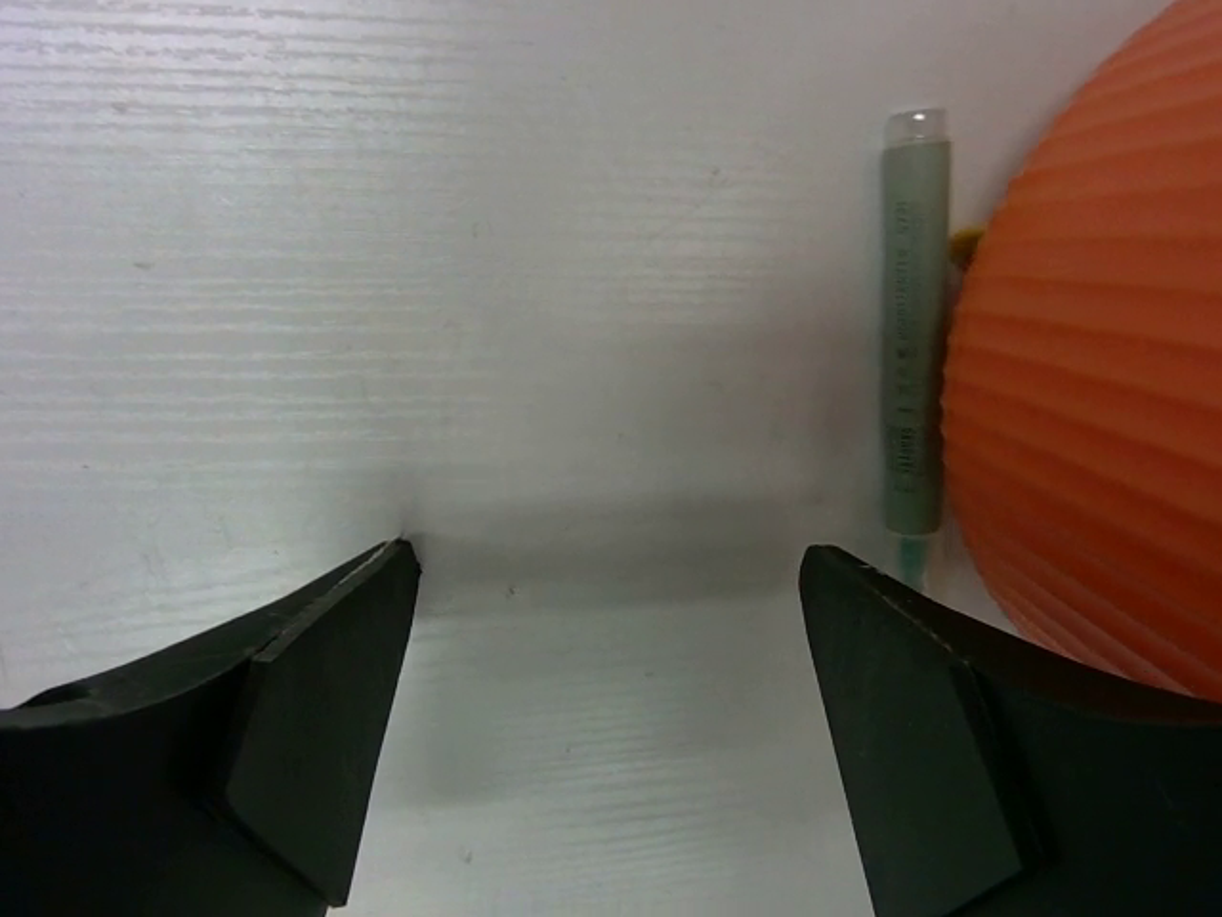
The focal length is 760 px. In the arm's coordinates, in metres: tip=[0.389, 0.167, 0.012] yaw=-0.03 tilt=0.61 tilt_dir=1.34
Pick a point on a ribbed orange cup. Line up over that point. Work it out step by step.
Ribbed orange cup: at (1108, 363)
Going straight down, the gripper lands at: (600, 547)
Error right in the picture ≈ 0.062 m
Error up in the picture ≈ 0.044 m
Picture right, in the arm's axes = (cos(yaw), sin(yaw)) = (cos(-0.03), sin(-0.03)) = (1.000, -0.030)
Picture up, in the arm's axes = (-sin(yaw), cos(yaw)) = (0.030, 1.000)
Move = error right × picture right + error up × picture up = 0.062 × (1.000, -0.030) + 0.044 × (0.030, 1.000) = (0.063, 0.042) m
Target = tip + move = (0.389, 0.167) + (0.063, 0.042) = (0.452, 0.209) m
Length of the move = √(0.063² + 0.042²) = 0.076 m
Lined up before the move (within 0.02 m)? 0.076 ≥ 0.02, so no
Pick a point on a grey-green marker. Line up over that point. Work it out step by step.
Grey-green marker: at (913, 325)
Going straight down, the gripper lands at: (600, 547)
Error right in the picture ≈ 0.060 m
Error up in the picture ≈ 0.045 m
Picture right, in the arm's axes = (cos(yaw), sin(yaw)) = (cos(-0.03), sin(-0.03)) = (1.000, -0.030)
Picture up, in the arm's axes = (-sin(yaw), cos(yaw)) = (0.030, 1.000)
Move = error right × picture right + error up × picture up = 0.060 × (1.000, -0.030) + 0.045 × (0.030, 1.000) = (0.061, 0.043) m
Target = tip + move = (0.389, 0.167) + (0.061, 0.043) = (0.450, 0.210) m
Length of the move = √(0.061² + 0.043²) = 0.075 m
Lined up before the move (within 0.02 m)? 0.075 ≥ 0.02, so no
